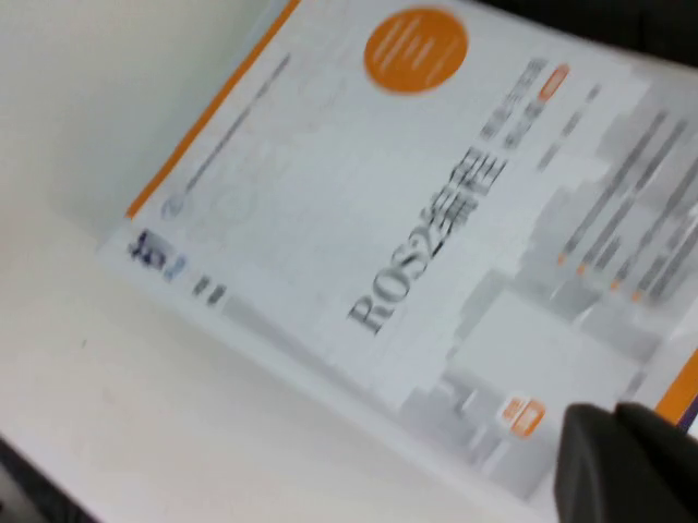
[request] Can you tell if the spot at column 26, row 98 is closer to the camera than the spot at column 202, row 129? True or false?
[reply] False
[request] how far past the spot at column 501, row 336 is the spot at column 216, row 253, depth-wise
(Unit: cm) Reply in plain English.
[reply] It's 5.9cm farther away.
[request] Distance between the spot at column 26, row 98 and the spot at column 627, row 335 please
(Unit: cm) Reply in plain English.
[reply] Just about 41.2cm.
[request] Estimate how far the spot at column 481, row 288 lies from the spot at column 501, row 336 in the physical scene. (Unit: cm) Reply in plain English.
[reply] About 2.1cm.
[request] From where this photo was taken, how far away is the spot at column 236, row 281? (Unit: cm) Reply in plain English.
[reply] Roughly 30.9cm.
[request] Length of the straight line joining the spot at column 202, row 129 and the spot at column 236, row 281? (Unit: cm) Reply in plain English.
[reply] approx 9.1cm
